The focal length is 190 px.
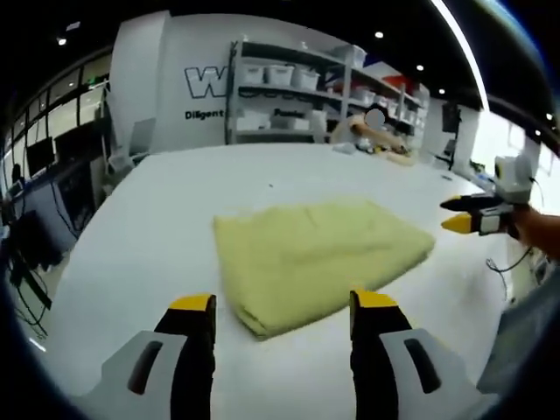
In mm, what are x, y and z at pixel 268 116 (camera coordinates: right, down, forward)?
(-201, -1185, 2175)

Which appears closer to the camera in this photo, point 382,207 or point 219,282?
point 219,282

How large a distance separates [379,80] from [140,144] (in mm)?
3486

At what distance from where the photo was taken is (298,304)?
17.5cm

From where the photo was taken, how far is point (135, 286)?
169mm

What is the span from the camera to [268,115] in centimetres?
217.2

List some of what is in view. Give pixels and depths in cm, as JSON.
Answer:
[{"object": "white table", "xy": [157, 219], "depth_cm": 30.4}, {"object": "garment", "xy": [315, 254], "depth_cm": 25.2}]

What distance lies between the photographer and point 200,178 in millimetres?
492

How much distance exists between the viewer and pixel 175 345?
1.95 inches

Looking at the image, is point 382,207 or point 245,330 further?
point 382,207

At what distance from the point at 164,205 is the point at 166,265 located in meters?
0.191

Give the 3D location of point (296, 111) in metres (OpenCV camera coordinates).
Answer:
(0.193, -1.529, 2.630)

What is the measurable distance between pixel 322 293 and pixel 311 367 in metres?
0.087

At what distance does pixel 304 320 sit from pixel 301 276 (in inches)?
2.39

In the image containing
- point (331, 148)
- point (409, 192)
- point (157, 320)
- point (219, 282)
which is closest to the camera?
point (157, 320)

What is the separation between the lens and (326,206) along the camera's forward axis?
38.8 cm

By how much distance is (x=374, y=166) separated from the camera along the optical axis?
2.566 feet

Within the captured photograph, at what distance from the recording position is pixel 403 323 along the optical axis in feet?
0.202
